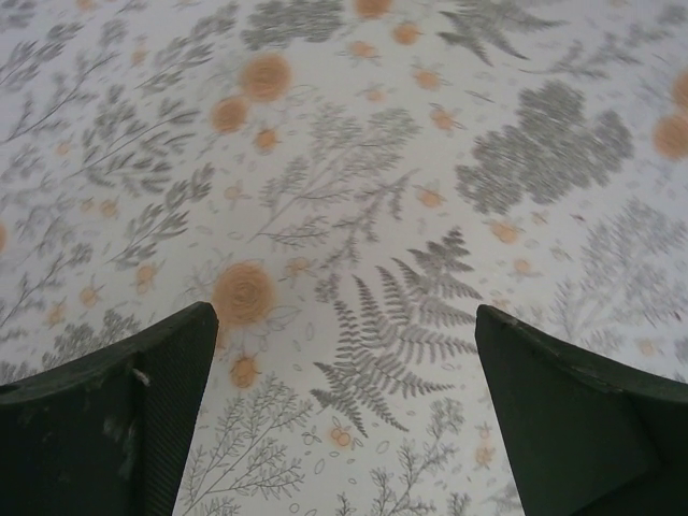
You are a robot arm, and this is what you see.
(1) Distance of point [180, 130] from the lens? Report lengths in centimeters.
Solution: 33.5 centimeters
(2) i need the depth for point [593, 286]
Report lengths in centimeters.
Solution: 29.0 centimeters
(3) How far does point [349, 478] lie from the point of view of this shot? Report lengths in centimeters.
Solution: 28.4 centimeters
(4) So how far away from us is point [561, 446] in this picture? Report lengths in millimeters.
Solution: 90 millimeters
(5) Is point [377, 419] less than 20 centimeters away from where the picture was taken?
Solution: no
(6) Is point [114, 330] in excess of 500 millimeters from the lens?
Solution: no
